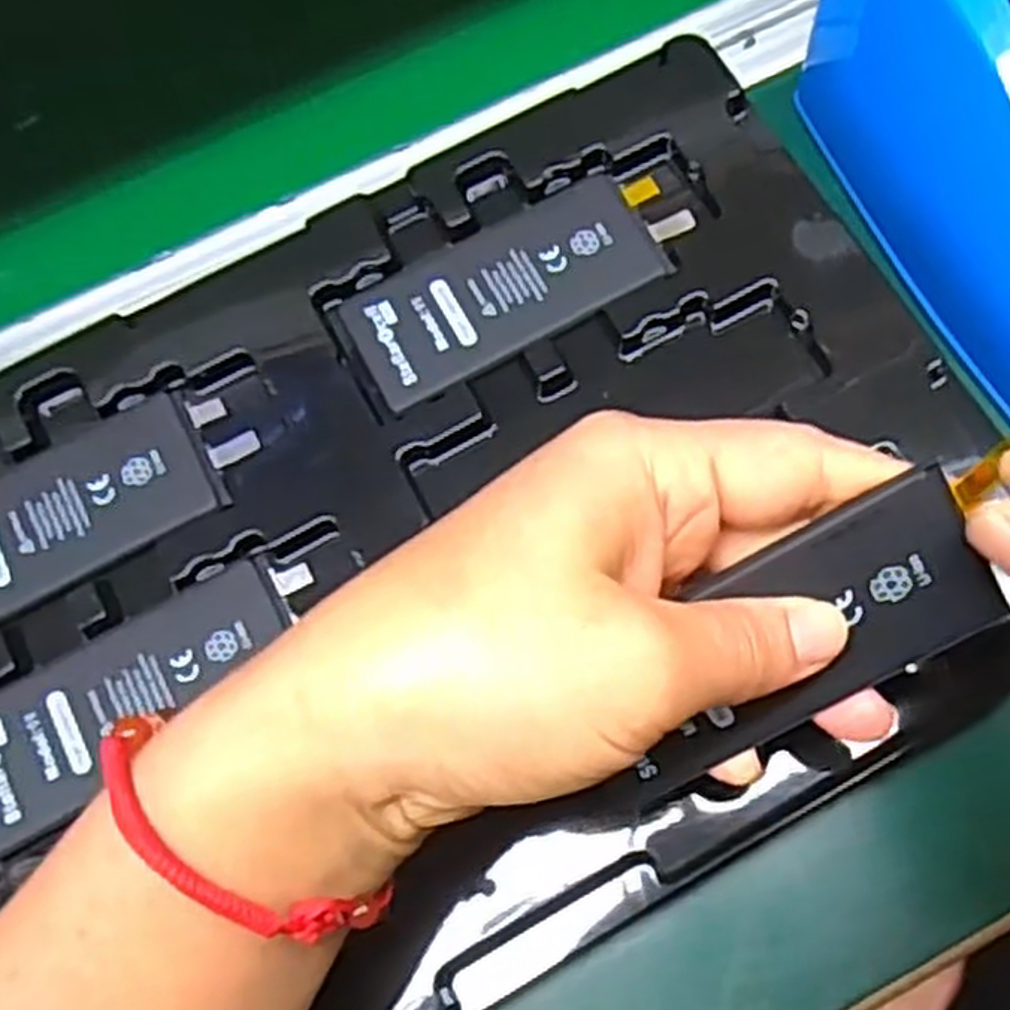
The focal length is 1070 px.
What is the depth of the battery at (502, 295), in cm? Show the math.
Endpoints: (361, 365), (646, 223)
True span ≈ 9.9 cm
Apparent span = √((646 - 361)² + (365 - 223)²) = 318 px
Distance = focal length · true span / apparent span = 1070 · 9.9 / 318 = 33.3 cm
